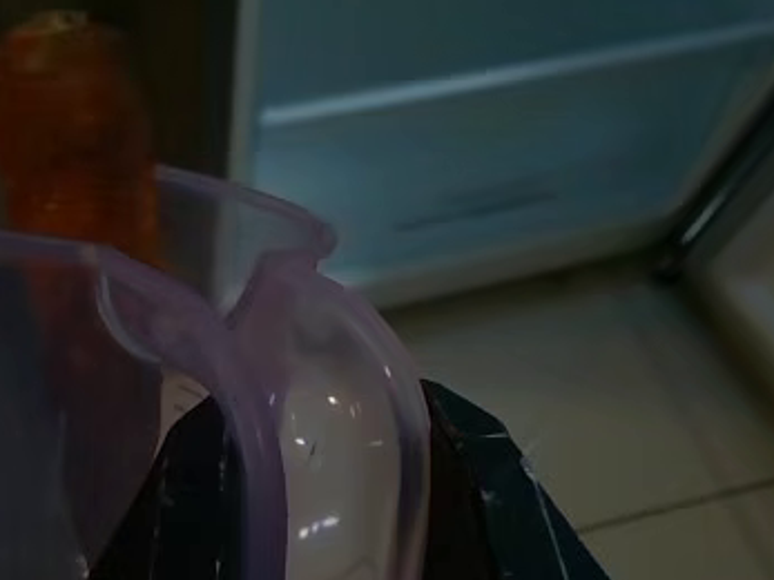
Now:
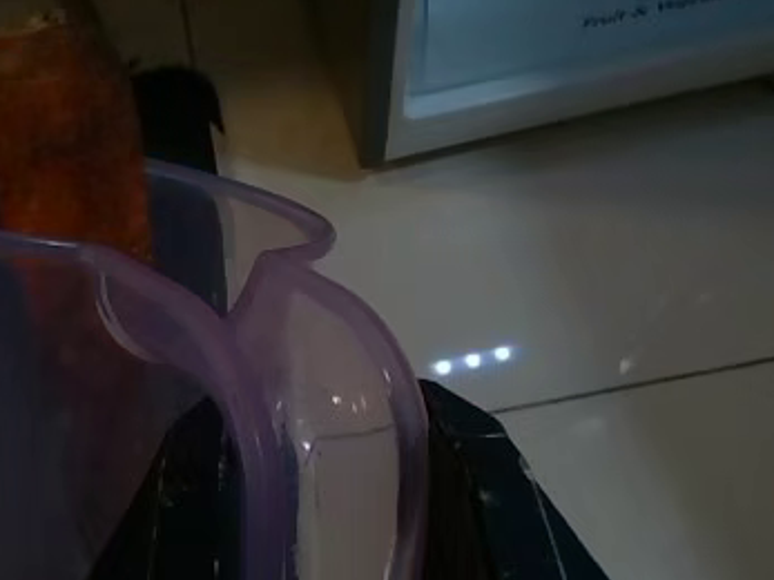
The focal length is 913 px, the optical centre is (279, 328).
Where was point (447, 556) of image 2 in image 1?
on the gripper
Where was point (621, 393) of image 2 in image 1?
hidden
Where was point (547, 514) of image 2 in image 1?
on the gripper
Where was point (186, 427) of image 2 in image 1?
on the gripper
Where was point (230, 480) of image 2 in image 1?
on the gripper
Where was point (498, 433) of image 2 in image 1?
on the gripper
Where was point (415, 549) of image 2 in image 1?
on the gripper
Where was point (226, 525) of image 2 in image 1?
on the gripper
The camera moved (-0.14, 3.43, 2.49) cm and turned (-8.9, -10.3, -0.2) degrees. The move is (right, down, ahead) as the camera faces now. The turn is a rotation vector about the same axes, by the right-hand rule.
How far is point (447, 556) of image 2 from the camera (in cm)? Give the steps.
Same point in image 1: it moves with the camera, so can't triangulate
Estimated depth ≈ 8.4 cm
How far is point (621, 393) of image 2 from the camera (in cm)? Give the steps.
Same point in image 1: hidden, so can't triangulate
Estimated depth ≈ 75.9 cm
